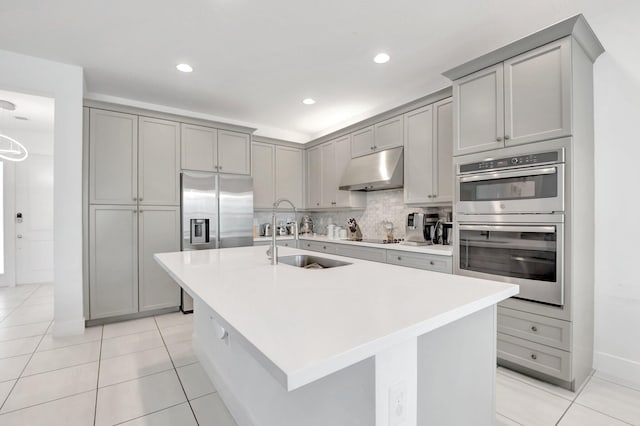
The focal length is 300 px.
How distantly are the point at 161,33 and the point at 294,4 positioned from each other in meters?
1.11

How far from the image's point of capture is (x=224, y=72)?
3008 millimetres

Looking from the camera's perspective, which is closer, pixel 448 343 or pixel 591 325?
pixel 448 343

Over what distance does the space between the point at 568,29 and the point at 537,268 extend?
1561 mm

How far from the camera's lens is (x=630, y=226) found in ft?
6.96

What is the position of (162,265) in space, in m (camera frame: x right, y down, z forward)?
(-1.03, 0.34, 1.97)

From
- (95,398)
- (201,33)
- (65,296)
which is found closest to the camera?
(95,398)

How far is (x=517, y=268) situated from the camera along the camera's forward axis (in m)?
2.21

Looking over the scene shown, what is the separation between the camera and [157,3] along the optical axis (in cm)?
204

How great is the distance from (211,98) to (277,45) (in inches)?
57.5

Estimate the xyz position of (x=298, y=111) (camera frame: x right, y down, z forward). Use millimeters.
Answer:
(-294, -1386, 4137)

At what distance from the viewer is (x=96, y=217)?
3.24 m

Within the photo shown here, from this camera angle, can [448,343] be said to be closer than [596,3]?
Yes

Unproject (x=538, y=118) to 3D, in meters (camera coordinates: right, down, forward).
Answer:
(1.50, -0.65, 2.08)

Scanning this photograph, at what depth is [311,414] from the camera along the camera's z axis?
1.10m

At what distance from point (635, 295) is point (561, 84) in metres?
1.55

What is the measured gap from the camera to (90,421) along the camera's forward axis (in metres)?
1.74

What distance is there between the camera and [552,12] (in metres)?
2.11

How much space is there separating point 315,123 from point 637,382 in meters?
4.29

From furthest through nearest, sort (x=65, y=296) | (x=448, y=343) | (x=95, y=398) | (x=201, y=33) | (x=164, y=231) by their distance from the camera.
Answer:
(x=164, y=231) > (x=65, y=296) > (x=201, y=33) > (x=95, y=398) > (x=448, y=343)

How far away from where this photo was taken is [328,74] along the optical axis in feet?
10.1

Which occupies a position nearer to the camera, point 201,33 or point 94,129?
point 201,33

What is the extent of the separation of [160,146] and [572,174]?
3922 mm
